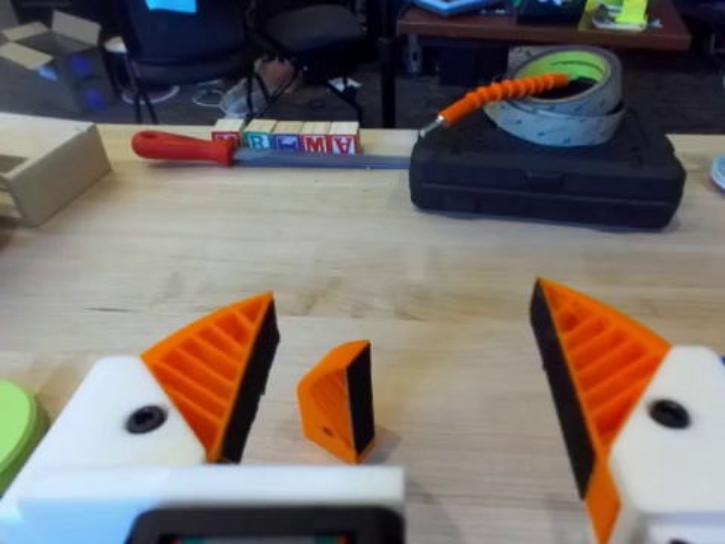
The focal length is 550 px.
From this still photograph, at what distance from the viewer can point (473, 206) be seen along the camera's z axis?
0.491 meters

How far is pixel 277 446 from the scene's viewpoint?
0.329 meters

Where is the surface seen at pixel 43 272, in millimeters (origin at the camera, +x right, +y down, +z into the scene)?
(-261, 0, 467)

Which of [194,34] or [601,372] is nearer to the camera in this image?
[601,372]

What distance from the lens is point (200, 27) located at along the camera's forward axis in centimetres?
204.4

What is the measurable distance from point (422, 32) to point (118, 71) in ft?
7.391

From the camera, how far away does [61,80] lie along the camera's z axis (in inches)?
111.92

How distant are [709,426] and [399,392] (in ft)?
0.838

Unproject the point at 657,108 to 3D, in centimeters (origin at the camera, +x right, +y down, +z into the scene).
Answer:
(138.6, -77.1, 250.9)

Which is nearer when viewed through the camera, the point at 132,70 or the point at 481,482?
the point at 481,482

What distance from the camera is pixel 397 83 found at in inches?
121.17

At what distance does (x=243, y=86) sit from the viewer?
2795mm

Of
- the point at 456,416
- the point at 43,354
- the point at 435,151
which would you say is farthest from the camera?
the point at 435,151

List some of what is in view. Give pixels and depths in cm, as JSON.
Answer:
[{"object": "table", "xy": [402, 227], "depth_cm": 49.5}]

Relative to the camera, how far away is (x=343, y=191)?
54.5cm

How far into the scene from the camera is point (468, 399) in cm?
34.8

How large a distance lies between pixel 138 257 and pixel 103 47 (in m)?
2.907

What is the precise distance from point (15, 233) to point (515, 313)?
1.451 ft
